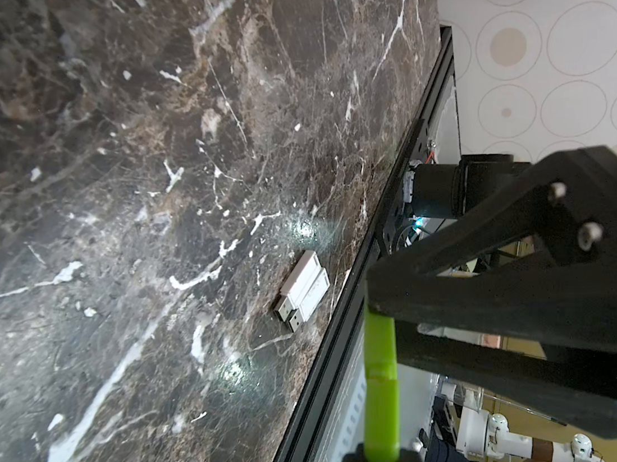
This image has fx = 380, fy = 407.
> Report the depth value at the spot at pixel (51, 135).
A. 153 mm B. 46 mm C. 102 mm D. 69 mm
A. 153 mm
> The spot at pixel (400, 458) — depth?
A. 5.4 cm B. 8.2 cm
B. 8.2 cm
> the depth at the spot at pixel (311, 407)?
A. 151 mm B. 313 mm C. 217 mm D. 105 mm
B. 313 mm
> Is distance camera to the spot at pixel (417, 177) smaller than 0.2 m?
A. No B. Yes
A. No
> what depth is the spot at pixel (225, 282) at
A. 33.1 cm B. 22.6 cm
B. 22.6 cm
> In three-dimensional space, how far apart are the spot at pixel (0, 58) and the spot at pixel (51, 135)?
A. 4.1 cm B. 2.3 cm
B. 2.3 cm
